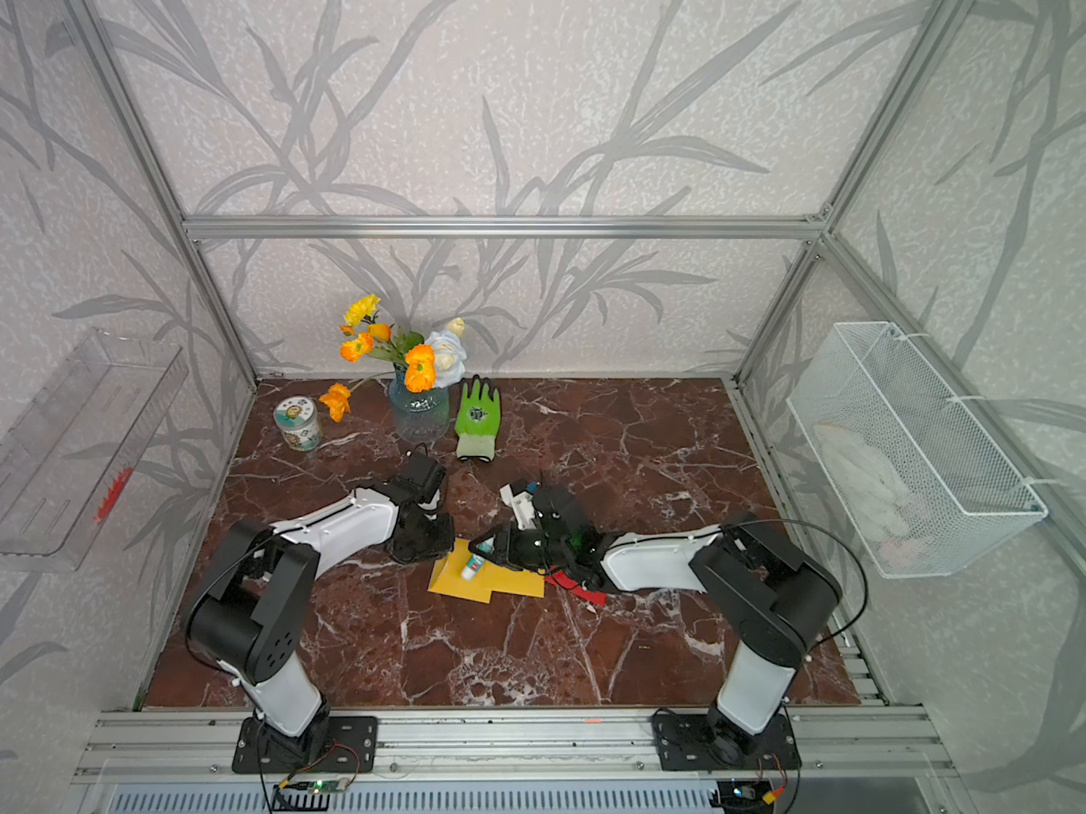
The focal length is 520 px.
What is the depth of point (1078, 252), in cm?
58.5
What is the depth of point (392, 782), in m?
0.72
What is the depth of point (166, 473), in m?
0.95
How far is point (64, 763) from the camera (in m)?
0.73
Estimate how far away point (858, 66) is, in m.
0.79
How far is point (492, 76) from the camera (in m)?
0.80
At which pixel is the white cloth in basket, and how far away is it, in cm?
(876, 497), 77.0 cm
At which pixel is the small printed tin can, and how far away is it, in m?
(299, 423), 1.048 m
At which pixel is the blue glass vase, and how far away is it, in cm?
(427, 414), 103.4 cm
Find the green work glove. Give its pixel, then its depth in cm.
(477, 423), 113.8 cm
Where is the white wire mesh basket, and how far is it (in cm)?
(913, 494), 77.7 cm
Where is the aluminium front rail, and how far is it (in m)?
(851, 744), 0.765 m
